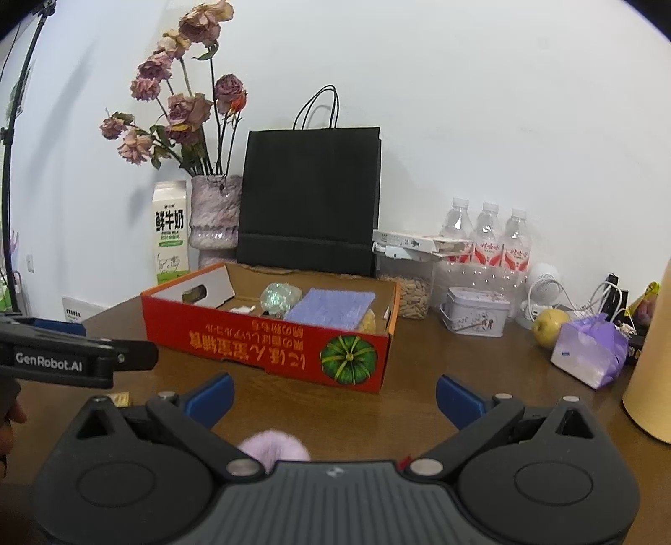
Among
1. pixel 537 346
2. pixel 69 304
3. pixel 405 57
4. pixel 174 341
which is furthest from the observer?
pixel 69 304

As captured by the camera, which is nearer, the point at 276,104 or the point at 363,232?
the point at 363,232

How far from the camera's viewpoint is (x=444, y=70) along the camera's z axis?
18.84 inches

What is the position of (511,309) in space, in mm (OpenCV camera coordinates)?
(351, 14, 557)

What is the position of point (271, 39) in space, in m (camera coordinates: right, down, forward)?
(-0.152, -0.616, 0.522)

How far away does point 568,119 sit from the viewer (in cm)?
43.9

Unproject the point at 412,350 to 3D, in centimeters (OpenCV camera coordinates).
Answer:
(10.7, 6.7, 42.6)

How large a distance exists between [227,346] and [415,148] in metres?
0.50

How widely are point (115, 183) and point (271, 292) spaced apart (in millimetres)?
711

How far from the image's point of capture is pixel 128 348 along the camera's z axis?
0.504ft

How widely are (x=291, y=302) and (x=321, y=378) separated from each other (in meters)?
0.17

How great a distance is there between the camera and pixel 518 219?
513 millimetres

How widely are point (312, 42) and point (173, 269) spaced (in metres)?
0.58

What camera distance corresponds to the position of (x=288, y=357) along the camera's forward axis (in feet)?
1.08

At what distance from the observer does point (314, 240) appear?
53.0 cm

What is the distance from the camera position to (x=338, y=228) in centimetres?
51.3

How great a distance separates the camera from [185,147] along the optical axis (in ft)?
1.71

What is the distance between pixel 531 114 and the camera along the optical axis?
463 mm

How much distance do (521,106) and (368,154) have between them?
1.212ft

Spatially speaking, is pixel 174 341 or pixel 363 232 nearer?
pixel 174 341

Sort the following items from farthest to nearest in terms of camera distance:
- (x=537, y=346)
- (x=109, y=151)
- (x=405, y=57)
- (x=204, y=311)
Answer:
(x=109, y=151)
(x=405, y=57)
(x=537, y=346)
(x=204, y=311)

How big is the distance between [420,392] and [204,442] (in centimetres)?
30.2

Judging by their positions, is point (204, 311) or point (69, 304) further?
point (69, 304)
